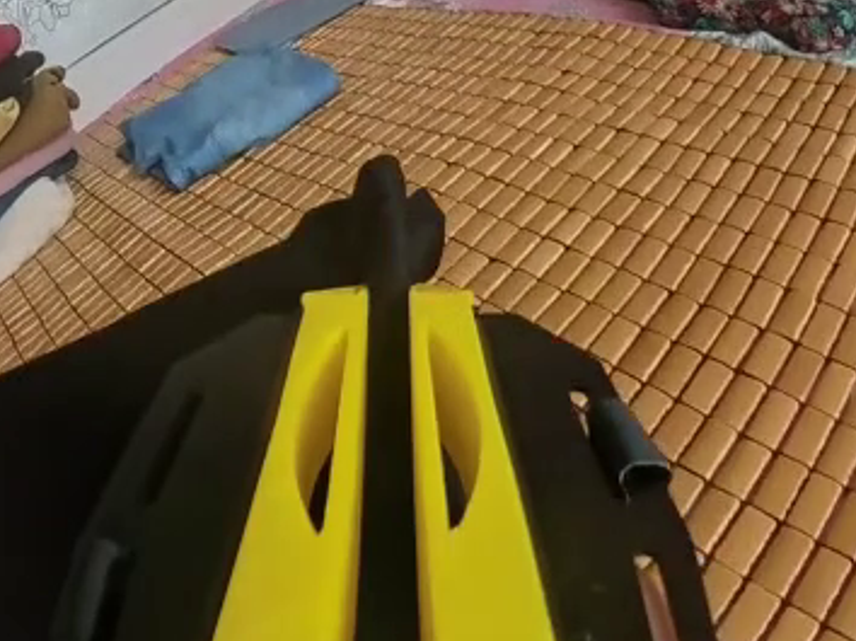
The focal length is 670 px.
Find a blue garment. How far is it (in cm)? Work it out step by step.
Location: (259, 93)
Edge pixels: (139, 166), (312, 60)
Span in pixels = √((312 − 139)² + (166 − 60)²) = 203 px
Real span ≈ 25.7 cm
Depth = focal length × real span / span in pixels = 670 × 25.7 / 203 = 84.8 cm
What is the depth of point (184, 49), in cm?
115.0
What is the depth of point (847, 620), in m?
0.256
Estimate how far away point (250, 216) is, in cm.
68.6
